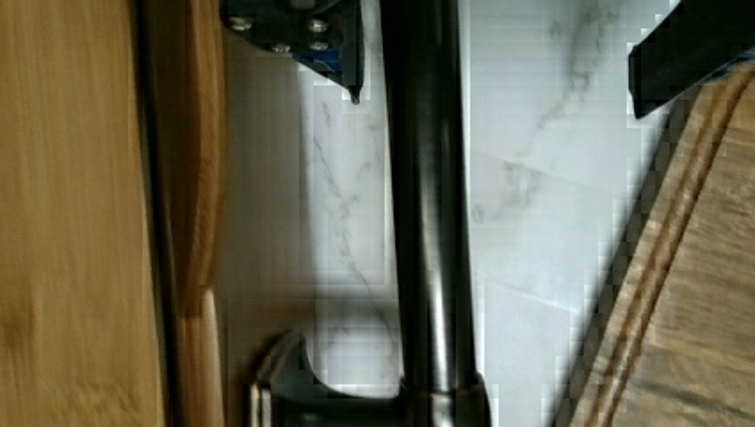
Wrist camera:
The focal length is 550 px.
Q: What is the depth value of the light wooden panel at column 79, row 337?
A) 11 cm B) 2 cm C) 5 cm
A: A
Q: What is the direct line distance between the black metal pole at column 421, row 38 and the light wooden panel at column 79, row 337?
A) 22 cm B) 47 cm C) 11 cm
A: C
